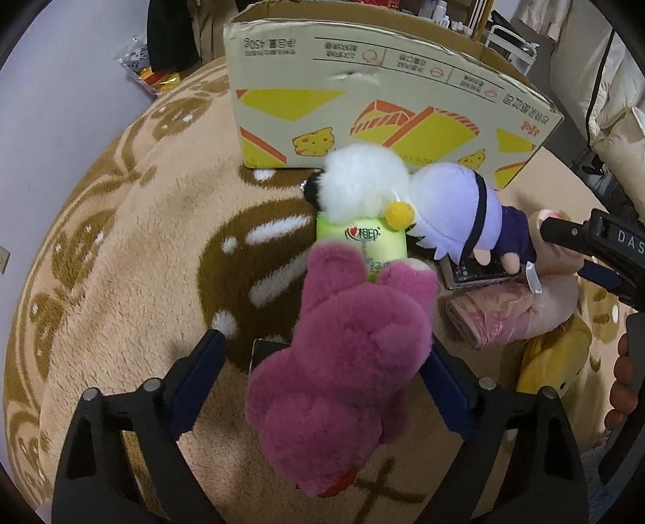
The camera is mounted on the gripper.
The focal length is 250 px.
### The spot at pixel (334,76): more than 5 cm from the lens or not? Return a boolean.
true

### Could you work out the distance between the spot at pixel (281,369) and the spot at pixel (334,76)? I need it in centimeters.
14.6 cm

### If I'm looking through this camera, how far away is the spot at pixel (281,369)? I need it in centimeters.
9.2 cm

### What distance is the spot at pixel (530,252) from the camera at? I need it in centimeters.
12.6 cm

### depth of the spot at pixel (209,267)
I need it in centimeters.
15.5 cm

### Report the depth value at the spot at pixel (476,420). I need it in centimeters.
5.4 cm

